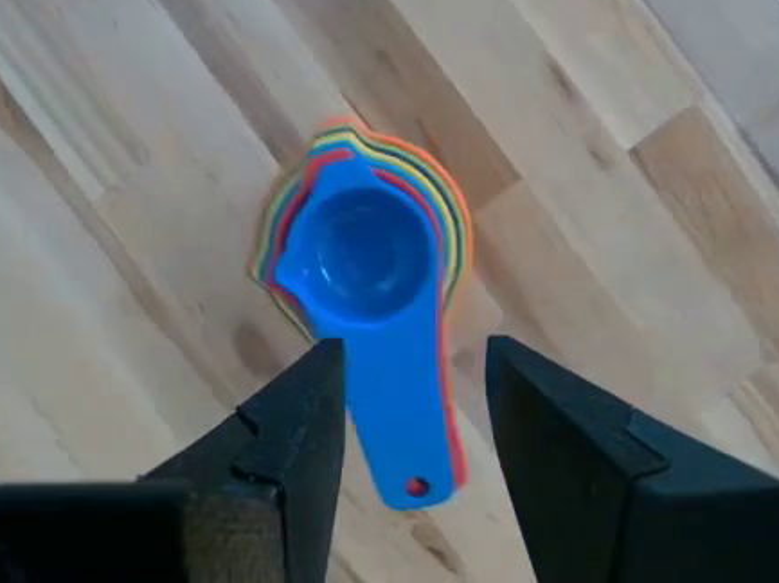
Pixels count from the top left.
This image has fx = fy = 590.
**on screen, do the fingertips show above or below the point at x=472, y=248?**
The fingertips appear below the point at x=472, y=248 in the camera image.

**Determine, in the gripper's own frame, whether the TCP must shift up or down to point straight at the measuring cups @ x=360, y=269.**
It's down.

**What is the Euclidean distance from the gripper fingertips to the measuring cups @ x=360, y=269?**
Close to 0.107 m.

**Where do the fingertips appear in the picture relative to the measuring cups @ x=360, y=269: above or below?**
In the picture, the fingertips are below the measuring cups @ x=360, y=269.

